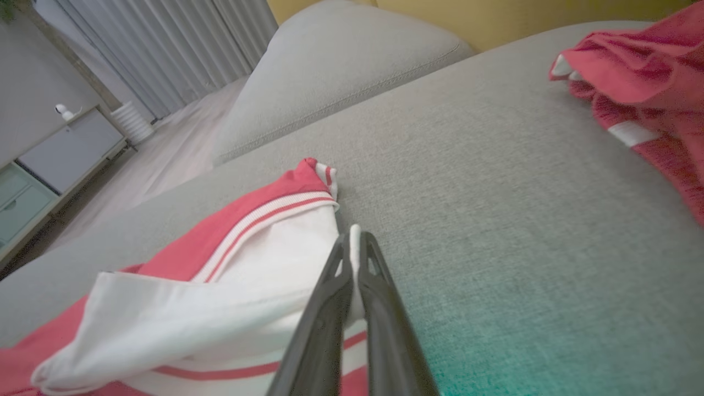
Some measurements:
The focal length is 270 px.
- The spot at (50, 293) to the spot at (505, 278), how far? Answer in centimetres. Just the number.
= 41.5
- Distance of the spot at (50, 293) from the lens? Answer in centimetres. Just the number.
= 26.9
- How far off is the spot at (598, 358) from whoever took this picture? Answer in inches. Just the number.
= 3.5
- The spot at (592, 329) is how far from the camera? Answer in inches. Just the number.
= 3.7
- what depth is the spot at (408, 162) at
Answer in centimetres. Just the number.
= 19.1
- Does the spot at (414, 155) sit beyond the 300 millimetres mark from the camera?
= nope
